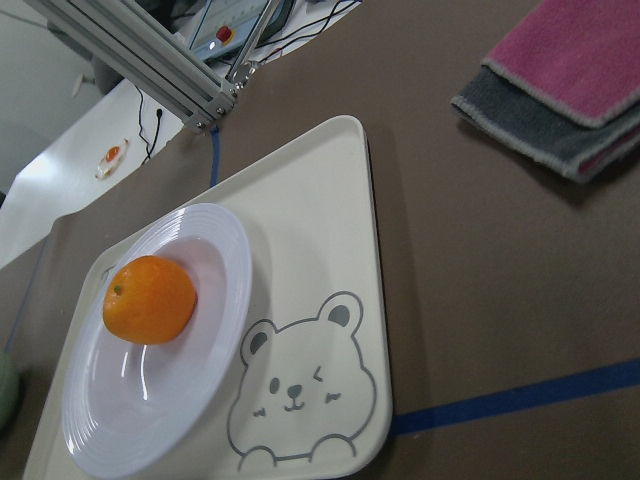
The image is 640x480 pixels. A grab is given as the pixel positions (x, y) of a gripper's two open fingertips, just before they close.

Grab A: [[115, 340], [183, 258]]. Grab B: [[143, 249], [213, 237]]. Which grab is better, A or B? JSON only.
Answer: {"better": "A", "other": "misses"}

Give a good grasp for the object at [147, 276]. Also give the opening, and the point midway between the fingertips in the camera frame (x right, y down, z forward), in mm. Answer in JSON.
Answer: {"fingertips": [[141, 351], [166, 253]], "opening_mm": 83, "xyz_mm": [-130, 48, 361]}

